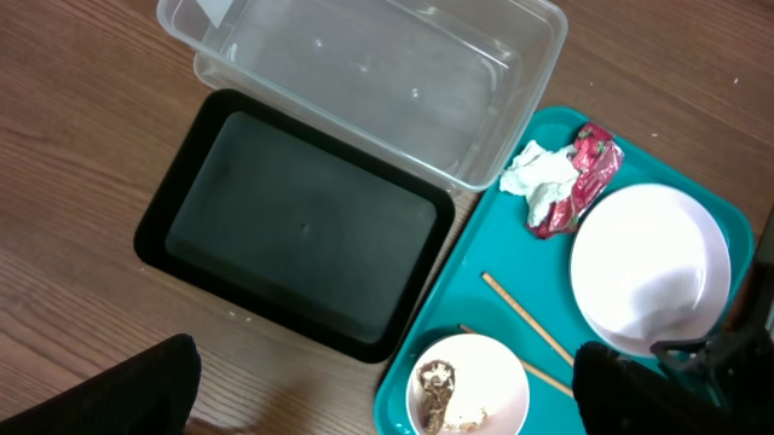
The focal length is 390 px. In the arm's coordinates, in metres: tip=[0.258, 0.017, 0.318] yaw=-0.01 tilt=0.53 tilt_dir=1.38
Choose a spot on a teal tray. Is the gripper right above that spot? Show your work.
Teal tray: pixel (498, 248)
Where the gripper would land: (353, 271)
Error right in the image ≈ 0.159 m
Error up in the image ≈ 0.026 m
Image right, in the arm's axes = (cos(yaw), sin(yaw)) = (cos(-0.01), sin(-0.01)) = (1.000, -0.010)
Image up, in the arm's axes = (-sin(yaw), cos(yaw)) = (0.010, 1.000)
Move = error right × image right + error up × image up = 0.159 × (1.000, -0.010) + 0.026 × (0.010, 1.000) = (0.159, 0.024) m
Target = tip + move = (0.258, 0.017) + (0.159, 0.024) = (0.417, 0.041) m
Length of the move = √(0.159² + 0.024²) = 0.161 m
Lined up (within 0.02 m)? 0.161 ≥ 0.02, so no
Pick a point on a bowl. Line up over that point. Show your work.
Bowl: pixel (490, 375)
Where the gripper would land: (353, 271)
Error right in the image ≈ 0.141 m
Error up in the image ≈ -0.104 m
Image right, in the arm's axes = (cos(yaw), sin(yaw)) = (cos(-0.01), sin(-0.01)) = (1.000, -0.010)
Image up, in the arm's axes = (-sin(yaw), cos(yaw)) = (0.010, 1.000)
Move = error right × image right + error up × image up = 0.141 × (1.000, -0.010) + (-0.104) × (0.010, 1.000) = (0.140, -0.105) m
Target = tip + move = (0.258, 0.017) + (0.140, -0.105) = (0.398, -0.088) m
Length of the move = √(0.140² + (-0.105)²) = 0.175 m
Lined up to begin with (within 0.02 m)? 0.175 ≥ 0.02, so no
